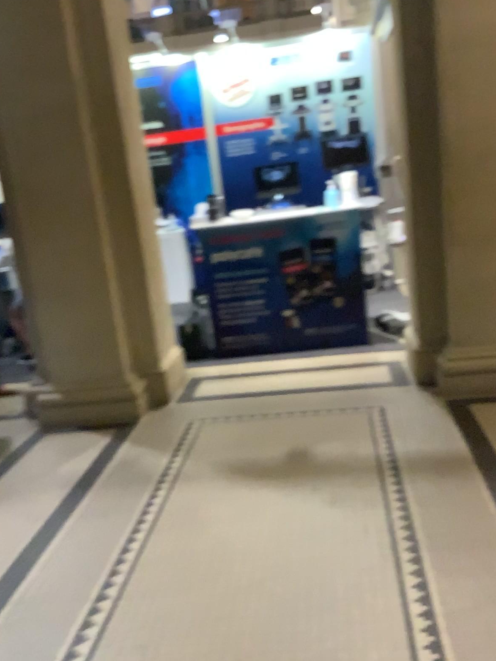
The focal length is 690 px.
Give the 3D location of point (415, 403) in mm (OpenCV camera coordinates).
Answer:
(1004, 437, 4128)

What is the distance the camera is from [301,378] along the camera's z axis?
4.67 metres

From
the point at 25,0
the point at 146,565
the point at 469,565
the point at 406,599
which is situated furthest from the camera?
the point at 25,0

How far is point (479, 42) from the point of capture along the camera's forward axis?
382cm

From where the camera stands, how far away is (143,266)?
4582 millimetres

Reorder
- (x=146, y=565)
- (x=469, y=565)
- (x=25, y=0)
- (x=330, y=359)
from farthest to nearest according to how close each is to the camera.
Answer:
(x=330, y=359) > (x=25, y=0) > (x=146, y=565) > (x=469, y=565)

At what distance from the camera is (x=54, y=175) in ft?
13.8

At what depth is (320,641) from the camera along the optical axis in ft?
7.09

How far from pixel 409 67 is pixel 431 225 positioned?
915 mm

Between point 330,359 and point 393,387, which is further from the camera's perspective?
point 330,359

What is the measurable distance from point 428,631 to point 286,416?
6.86 ft

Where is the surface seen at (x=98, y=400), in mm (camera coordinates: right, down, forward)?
(-994, 465, 4542)

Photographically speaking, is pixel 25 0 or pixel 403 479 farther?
pixel 25 0

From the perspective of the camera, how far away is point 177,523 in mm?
3010

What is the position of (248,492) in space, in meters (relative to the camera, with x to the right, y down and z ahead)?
(0.00, 0.76, 3.23)

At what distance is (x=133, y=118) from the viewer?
176 inches

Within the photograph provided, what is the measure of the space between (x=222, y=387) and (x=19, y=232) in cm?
167

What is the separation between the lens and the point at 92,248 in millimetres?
4411

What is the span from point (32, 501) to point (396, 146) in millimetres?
2942

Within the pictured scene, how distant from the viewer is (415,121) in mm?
4090

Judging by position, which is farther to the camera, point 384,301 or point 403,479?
point 384,301

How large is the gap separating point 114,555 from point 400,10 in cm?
321

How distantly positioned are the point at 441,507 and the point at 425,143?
224cm
